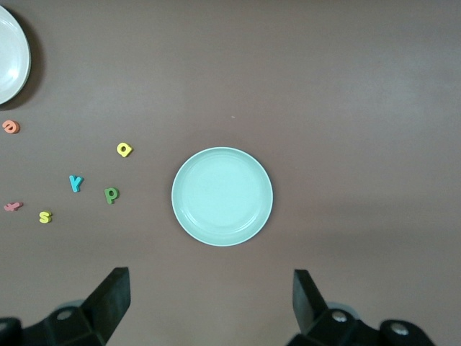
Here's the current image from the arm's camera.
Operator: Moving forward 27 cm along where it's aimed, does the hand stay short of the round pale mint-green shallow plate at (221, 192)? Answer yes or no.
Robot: Yes
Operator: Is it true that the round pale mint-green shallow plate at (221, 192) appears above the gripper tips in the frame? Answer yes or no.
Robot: Yes
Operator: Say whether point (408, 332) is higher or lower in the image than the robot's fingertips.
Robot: Lower
